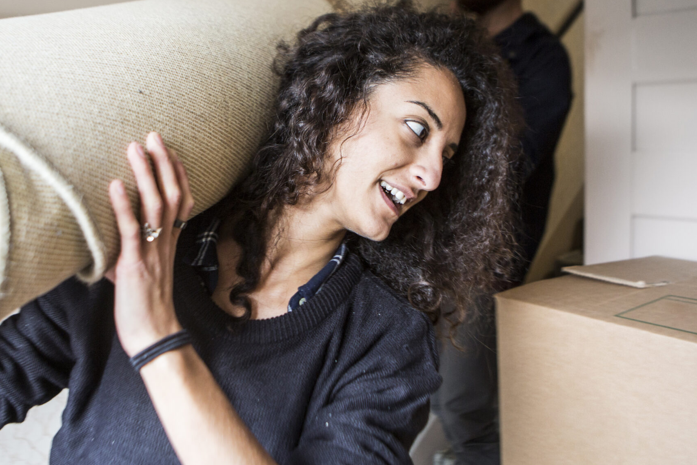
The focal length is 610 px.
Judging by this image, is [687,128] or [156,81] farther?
[687,128]

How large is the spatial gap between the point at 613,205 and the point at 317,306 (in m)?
1.00

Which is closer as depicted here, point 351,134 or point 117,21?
point 117,21

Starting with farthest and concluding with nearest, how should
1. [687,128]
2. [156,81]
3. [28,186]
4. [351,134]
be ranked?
[687,128] → [351,134] → [156,81] → [28,186]

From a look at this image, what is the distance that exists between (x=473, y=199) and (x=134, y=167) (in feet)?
2.02

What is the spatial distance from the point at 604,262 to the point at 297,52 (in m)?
0.98

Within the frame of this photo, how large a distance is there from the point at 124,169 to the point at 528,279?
1953 mm

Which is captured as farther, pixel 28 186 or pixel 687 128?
pixel 687 128

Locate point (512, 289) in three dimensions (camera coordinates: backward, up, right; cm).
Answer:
(-115, -10, 30)

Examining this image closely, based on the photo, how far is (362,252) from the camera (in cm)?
103

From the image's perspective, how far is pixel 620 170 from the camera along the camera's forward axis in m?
1.55

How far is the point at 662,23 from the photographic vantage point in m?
1.45

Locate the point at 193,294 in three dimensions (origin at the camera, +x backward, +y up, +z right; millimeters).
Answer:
(-842, -85, -215)

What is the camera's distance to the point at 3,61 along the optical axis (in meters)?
0.51

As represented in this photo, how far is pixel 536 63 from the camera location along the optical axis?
1.68 metres

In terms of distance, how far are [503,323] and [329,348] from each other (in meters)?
0.38

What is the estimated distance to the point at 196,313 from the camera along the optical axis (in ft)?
2.75

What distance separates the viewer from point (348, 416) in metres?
0.83

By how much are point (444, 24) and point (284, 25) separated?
0.82 feet

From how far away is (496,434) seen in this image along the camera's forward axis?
1655 millimetres

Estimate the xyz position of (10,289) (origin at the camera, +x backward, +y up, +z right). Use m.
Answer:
(-0.48, -0.05, -0.27)

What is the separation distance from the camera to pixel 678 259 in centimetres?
145

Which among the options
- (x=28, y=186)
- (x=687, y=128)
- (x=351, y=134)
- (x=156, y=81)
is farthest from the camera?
(x=687, y=128)
